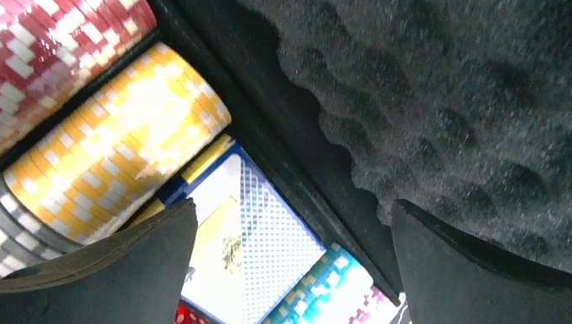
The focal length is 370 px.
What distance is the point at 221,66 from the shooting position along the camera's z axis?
136 mm

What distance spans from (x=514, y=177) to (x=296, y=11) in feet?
0.264

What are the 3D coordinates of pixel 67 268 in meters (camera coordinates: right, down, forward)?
(-0.047, 0.023, 0.080)

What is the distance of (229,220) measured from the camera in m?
0.164

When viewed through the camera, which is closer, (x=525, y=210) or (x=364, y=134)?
(x=525, y=210)

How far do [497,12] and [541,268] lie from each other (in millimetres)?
55

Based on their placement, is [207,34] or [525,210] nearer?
[525,210]

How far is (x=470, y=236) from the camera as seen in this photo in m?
0.100

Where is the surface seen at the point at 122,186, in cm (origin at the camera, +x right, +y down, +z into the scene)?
(-5.4, 0.8, 12.2)

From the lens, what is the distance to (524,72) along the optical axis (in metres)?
0.073

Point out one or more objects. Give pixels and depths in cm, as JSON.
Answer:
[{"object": "blue card deck", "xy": [250, 250], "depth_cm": 17.7}, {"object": "lid foam", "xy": [462, 80], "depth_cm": 8.7}]

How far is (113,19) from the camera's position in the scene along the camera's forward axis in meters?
0.108

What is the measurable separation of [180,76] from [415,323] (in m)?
0.113

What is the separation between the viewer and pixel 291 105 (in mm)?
153

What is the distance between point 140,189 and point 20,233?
3.6cm

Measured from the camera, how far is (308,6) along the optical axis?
0.107 meters

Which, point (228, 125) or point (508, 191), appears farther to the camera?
point (228, 125)

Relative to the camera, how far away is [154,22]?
0.393 ft
